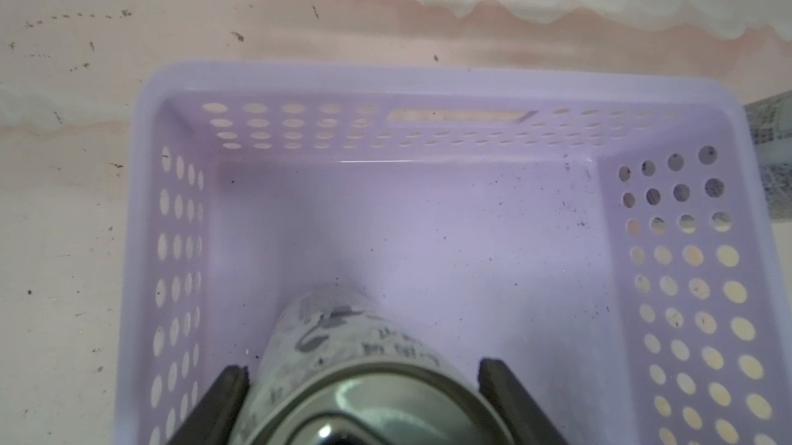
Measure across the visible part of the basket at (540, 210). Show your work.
True span ≈ 25.5 cm
Edges: (124, 277), (787, 302)
Span in pixels = √((787 − 124)² + (302 − 277)²) = 663 px
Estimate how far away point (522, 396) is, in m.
0.075
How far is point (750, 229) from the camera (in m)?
0.169
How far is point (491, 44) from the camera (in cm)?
25.7
